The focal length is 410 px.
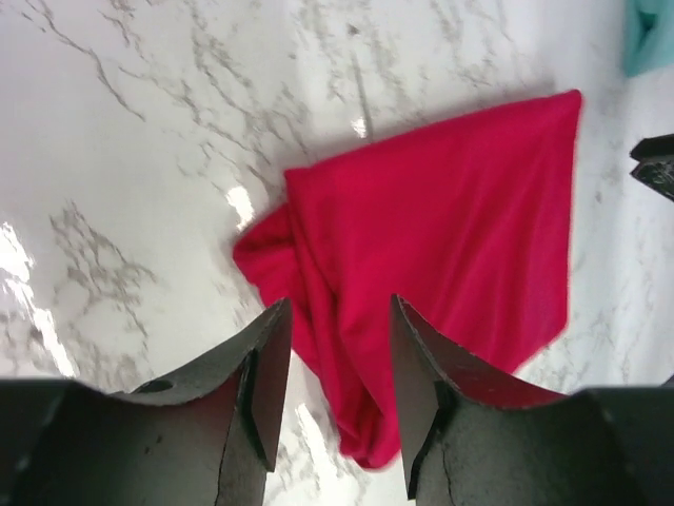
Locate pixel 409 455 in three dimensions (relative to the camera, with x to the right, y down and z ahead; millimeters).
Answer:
(16, 49, 100)

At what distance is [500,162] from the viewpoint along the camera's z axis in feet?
0.88

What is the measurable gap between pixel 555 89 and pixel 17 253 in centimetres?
34.5

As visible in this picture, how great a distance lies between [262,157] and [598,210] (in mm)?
330

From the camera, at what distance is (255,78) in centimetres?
19.3

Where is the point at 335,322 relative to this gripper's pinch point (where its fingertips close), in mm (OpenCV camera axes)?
(-3, 19, 82)

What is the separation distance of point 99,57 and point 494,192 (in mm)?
229

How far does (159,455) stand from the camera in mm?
49

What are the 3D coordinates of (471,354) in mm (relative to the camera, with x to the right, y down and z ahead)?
(29, 23, 95)

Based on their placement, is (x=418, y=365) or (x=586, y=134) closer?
(x=418, y=365)

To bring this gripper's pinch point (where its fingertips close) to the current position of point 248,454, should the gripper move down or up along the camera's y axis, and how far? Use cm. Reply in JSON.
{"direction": "down", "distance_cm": 2.0}

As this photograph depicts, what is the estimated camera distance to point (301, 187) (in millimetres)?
199

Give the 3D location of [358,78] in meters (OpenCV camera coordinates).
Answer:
(0.008, -0.094, 0.220)

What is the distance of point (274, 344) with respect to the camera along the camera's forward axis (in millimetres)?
106

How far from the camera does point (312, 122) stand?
0.701 ft

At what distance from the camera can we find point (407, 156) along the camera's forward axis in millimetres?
228

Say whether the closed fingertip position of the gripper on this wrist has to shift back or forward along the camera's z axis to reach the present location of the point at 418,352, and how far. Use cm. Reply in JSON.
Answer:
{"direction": "back", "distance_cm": 5.5}

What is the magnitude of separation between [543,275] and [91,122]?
31.7 cm

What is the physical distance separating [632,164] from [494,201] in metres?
0.22

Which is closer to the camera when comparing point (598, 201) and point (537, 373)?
point (598, 201)

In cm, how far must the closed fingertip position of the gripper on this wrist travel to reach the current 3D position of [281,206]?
8.3

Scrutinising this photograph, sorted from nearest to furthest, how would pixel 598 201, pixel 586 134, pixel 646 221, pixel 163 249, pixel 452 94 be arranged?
pixel 163 249 < pixel 452 94 < pixel 586 134 < pixel 598 201 < pixel 646 221

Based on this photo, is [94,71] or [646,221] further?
[646,221]

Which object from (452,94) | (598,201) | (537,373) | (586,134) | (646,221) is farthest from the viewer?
(646,221)

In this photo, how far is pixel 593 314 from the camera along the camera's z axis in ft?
1.41

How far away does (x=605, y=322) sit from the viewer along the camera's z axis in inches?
17.68

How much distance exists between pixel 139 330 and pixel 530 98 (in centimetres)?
29.2
